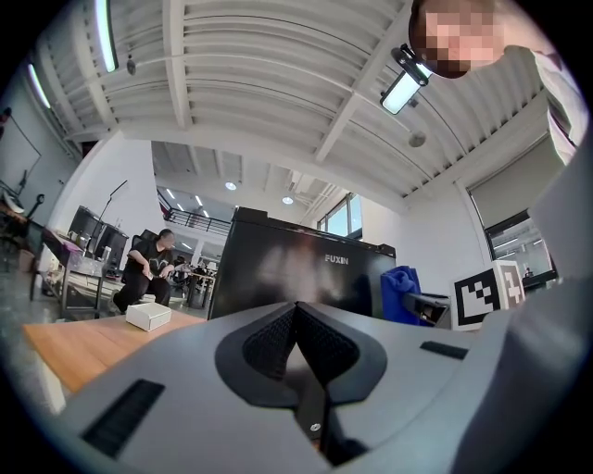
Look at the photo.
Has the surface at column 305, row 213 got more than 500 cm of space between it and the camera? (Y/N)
Y
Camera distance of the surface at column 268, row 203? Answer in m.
I'd say 5.778 m.
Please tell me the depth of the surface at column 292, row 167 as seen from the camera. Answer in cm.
That's 183.2 cm.
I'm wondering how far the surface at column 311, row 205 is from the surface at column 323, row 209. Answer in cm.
Close to 58.9 cm.
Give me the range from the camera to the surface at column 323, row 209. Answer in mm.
I'd say 6261 mm.
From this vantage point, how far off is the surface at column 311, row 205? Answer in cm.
Depth: 627.2 cm.
